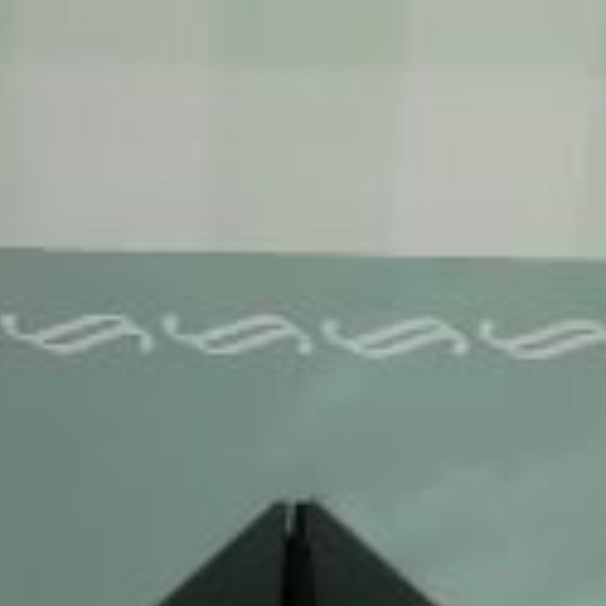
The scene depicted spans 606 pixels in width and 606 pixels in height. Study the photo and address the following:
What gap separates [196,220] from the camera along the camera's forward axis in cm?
25.9

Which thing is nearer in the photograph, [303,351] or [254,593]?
[254,593]

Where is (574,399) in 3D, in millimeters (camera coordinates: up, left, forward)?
(-24, -67, 277)

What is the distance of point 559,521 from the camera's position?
28.6 centimetres

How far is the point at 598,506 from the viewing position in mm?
286

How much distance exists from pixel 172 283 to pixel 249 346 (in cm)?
2.4

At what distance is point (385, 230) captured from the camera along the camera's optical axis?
0.861ft

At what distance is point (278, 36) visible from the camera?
0.249 m

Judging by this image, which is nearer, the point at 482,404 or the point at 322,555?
the point at 322,555

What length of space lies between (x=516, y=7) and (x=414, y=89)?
2.9cm

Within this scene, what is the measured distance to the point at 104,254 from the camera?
0.855 feet

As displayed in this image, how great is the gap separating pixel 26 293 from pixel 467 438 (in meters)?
0.114

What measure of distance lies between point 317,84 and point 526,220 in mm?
59

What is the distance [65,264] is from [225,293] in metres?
0.038

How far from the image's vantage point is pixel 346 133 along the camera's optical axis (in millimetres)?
256

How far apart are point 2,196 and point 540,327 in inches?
5.19

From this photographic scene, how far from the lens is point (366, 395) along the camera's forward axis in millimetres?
274

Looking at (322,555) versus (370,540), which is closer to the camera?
(322,555)

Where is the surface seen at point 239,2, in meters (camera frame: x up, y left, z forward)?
(0.067, 0.014, 0.247)

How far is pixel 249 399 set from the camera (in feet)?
0.894

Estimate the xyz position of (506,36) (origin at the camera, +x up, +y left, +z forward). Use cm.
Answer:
(6.0, -4.6, 25.2)
